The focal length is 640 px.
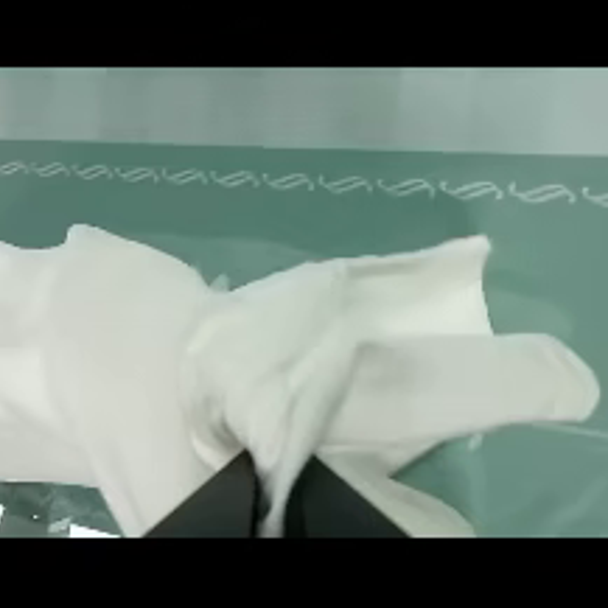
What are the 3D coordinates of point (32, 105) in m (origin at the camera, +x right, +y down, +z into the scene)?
(-0.189, -0.138, 0.445)

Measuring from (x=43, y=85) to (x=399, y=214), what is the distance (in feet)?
0.86

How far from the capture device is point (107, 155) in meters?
0.43

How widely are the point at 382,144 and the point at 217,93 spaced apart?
0.361 feet

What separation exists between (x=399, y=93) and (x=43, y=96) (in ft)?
0.80

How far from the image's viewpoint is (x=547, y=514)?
1.114ft

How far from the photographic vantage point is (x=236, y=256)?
1.323 ft

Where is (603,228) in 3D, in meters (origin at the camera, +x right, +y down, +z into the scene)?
(0.149, -0.037, 0.334)

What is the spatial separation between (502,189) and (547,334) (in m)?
0.08

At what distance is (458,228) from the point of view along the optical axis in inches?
14.15

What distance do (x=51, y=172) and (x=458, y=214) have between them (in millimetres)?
275

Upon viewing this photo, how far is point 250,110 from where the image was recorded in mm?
397

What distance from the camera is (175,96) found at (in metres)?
0.41

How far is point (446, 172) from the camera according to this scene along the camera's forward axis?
0.36 meters

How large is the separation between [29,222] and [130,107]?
0.364 feet

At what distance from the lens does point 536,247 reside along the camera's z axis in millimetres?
345

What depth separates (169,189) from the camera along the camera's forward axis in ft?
1.36

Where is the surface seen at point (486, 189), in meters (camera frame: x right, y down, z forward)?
(0.097, -0.061, 0.355)
